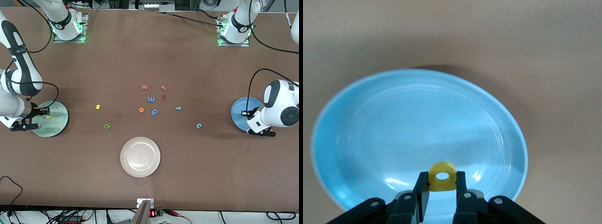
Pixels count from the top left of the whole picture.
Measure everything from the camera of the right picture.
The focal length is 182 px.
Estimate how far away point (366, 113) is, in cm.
16.7
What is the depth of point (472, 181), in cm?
19.9
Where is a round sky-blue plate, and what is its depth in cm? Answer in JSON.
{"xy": [359, 140], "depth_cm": 18.0}
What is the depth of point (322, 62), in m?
0.15
